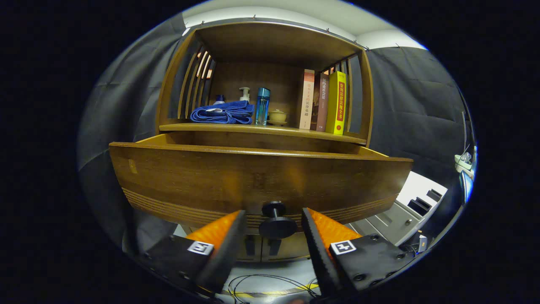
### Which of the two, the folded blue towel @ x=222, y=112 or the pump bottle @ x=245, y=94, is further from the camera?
pump bottle

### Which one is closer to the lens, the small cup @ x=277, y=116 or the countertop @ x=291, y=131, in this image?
countertop

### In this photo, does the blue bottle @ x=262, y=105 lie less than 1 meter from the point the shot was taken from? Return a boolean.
True

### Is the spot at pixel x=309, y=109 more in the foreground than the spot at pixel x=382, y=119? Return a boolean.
True

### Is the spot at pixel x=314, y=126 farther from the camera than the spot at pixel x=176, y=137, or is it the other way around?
spot at pixel x=314, y=126

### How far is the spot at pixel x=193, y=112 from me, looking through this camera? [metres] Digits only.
0.388

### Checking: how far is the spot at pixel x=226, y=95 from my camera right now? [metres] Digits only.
0.614

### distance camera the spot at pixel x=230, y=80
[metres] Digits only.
0.590

